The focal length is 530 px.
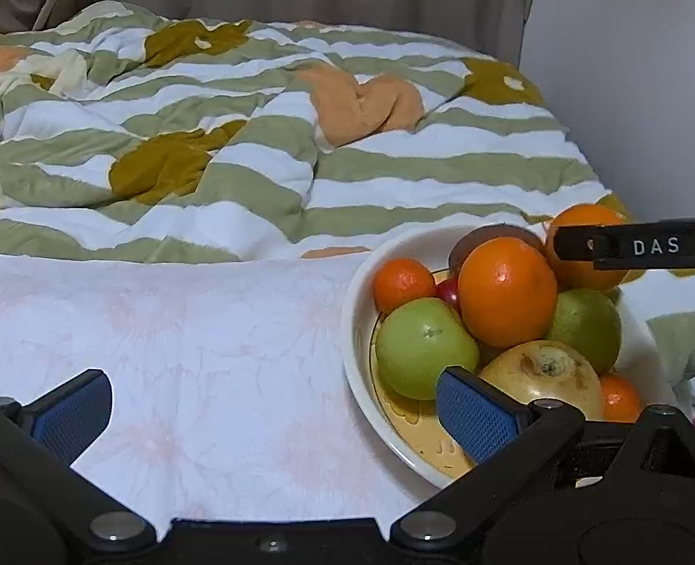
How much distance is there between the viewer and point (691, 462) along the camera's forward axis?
0.079 meters

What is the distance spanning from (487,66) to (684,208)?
20.29 inches

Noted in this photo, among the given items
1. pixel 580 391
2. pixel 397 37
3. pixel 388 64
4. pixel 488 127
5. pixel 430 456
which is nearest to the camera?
pixel 580 391

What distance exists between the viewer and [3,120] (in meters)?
0.720

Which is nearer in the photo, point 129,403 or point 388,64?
point 129,403

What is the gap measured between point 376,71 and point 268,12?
0.461m

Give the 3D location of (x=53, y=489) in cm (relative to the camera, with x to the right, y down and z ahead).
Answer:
(-4.2, 3.2, 6.5)

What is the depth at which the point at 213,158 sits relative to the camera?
66.0 cm

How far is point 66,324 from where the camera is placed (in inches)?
11.29

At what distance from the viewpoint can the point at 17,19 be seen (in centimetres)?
101.4

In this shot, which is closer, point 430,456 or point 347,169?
point 430,456

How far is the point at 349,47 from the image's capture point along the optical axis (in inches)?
41.55

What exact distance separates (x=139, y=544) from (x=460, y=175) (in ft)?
2.515

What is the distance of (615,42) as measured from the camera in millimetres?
894

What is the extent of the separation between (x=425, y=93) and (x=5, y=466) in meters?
0.930

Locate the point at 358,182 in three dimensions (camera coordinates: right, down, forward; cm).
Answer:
(1.7, -14.3, 75.0)

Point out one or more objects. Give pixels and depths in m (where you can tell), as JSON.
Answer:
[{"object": "pale pink floral cloth", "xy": [168, 363], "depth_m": 0.281}, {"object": "rumpled green-striped flower quilt", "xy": [146, 144], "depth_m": 0.702}, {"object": "green apple", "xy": [421, 347], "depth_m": 0.258}, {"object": "yellow fruit", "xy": [548, 372], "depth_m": 0.230}, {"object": "brown kiwi", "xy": [485, 238]}]

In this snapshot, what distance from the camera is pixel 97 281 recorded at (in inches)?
12.83
